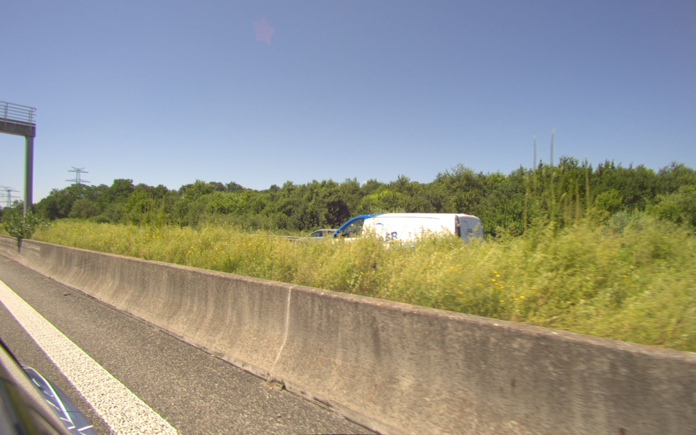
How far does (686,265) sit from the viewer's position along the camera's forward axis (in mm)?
2968

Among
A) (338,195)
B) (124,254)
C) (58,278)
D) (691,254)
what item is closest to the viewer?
(691,254)

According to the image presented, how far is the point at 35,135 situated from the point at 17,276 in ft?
59.4

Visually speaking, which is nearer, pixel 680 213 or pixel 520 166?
pixel 680 213

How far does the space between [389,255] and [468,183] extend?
59500 mm

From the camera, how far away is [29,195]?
22.5m

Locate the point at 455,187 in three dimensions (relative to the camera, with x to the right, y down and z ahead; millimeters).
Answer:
(18062, -4482, 57649)

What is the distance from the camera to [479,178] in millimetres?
61058

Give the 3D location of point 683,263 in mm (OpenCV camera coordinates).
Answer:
(2355, 320, 2502)

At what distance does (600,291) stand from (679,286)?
1.59 ft

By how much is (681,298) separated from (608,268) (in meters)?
0.60

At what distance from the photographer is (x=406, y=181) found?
76933 millimetres

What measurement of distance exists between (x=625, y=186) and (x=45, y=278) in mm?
58293

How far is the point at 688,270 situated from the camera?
8.20ft

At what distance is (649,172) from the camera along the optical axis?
152 ft

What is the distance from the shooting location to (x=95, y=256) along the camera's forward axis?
24.5ft

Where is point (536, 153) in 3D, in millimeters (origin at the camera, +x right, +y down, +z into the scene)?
(1811, -569, 3379)

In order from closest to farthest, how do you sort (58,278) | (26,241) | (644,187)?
1. (58,278)
2. (26,241)
3. (644,187)

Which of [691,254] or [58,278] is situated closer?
[691,254]

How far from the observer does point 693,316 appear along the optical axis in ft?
7.06

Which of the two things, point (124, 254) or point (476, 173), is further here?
point (476, 173)

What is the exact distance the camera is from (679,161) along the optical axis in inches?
1887

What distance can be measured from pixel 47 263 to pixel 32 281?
4.83 feet
